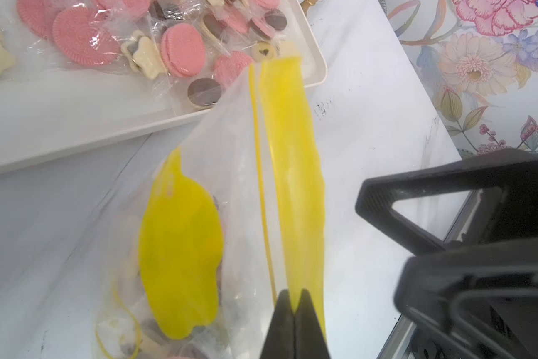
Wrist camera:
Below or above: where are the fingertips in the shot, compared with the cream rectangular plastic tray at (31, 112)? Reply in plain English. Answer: The fingertips appear below the cream rectangular plastic tray at (31, 112) in the shot.
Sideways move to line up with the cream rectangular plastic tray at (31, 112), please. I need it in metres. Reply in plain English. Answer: Approximately 0.186 m left.
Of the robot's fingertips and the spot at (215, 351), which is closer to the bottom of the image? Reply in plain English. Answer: The spot at (215, 351) is nearer the bottom of the image than the robot's fingertips.
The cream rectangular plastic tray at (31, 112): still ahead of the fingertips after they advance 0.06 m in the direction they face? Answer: yes
